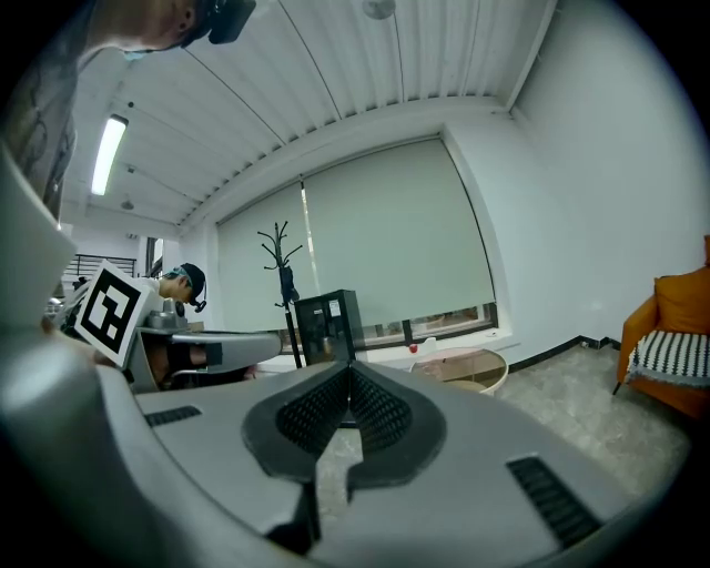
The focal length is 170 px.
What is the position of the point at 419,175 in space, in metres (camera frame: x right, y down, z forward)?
(0.660, -1.092, 1.454)

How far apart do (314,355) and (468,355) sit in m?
1.113

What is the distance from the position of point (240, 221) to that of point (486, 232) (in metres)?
3.057

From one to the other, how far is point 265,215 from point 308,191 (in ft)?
2.282

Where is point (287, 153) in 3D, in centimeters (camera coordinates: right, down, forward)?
(-75.9, -150.5, 157.3)

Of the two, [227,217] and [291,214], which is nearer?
[291,214]

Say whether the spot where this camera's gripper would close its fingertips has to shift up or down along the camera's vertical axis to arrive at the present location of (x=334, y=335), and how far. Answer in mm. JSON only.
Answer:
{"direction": "down", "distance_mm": 291}

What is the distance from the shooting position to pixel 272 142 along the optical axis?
1513mm

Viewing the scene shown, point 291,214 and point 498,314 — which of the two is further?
point 291,214

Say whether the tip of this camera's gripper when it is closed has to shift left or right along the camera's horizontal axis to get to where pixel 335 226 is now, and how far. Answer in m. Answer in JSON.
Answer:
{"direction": "left", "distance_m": 0.188}

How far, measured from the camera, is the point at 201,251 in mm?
2142

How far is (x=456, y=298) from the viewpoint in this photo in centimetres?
139.8

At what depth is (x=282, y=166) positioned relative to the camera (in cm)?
167.2

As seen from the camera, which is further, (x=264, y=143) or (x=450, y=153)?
(x=264, y=143)

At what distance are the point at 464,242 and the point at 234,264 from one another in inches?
114.27

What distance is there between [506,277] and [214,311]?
3590 millimetres

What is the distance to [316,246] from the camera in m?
1.781

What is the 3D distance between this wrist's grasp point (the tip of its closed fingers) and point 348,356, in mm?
1060

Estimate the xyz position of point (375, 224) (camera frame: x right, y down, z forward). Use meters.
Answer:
(0.211, -0.590, 1.595)

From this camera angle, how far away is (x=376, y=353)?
1.599 meters

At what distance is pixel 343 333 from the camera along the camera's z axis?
3.561 feet

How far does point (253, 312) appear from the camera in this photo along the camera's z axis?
2.078 metres

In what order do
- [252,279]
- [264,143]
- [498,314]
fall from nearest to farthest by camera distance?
[498,314] < [264,143] < [252,279]

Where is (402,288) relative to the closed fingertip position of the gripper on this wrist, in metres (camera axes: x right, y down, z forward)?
(0.457, -0.011, 1.433)

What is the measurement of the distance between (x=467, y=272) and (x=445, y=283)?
0.234 m

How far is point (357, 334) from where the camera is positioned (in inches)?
49.01

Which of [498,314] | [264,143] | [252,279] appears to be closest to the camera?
[498,314]
